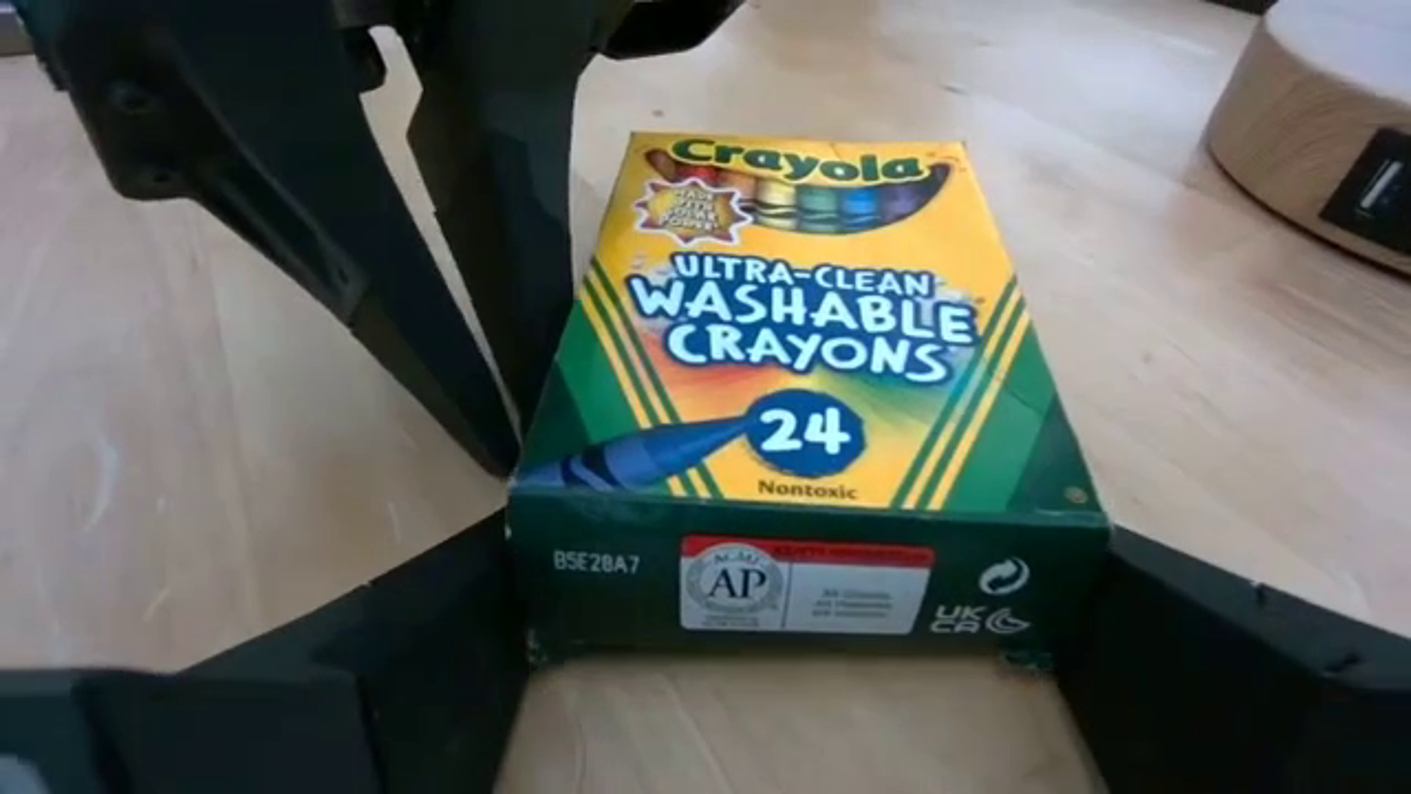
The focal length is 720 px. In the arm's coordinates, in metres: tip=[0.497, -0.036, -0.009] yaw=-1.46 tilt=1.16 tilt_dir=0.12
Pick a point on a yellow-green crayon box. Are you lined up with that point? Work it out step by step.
Yellow-green crayon box: pixel (805, 331)
Going straight down, the gripper lands at: (777, 521)
Gap right in the image ≈ 0.004 m
Gap up in the image ≈ 0.017 m
Image right, in the arm's axes = (cos(yaw), sin(yaw)) = (cos(-1.46), sin(-1.46)) = (0.111, -0.994)
Image up, in the arm's axes = (-sin(yaw), cos(yaw)) = (0.994, 0.111)
Move = gap right * image right + gap up * image up = 0.004 * (0.111, -0.994) + 0.017 * (0.994, 0.111) = (0.017, -0.002) m
Goal = tip + move = (0.497, -0.036) + (0.017, -0.002) = (0.514, -0.038) m
Distance to move = sqrt(0.017^2 + (-0.002)^2) = 0.017 m
Lined up (within 0.02 m)? 0.017 < 0.02, so yes
